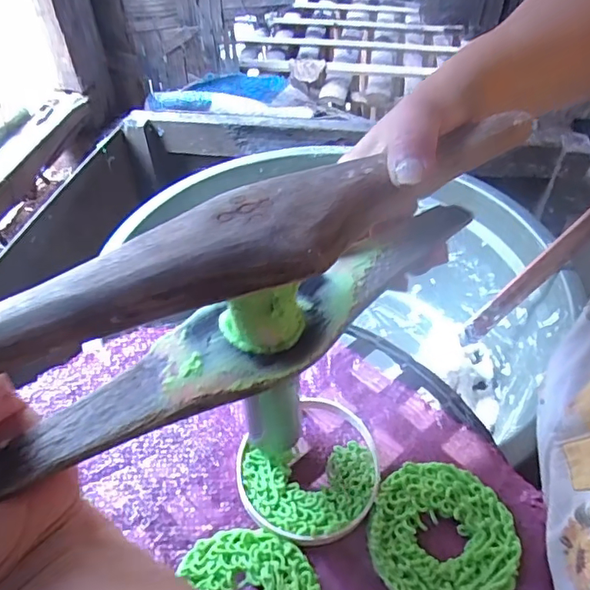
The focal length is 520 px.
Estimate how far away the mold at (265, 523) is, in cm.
31.3
